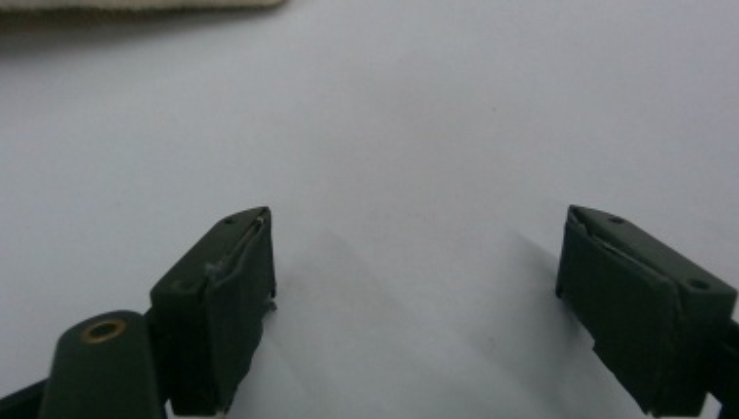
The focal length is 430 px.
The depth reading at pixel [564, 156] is 12 centimetres.
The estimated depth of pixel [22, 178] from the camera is 13 centimetres.
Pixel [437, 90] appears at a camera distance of 14 centimetres.
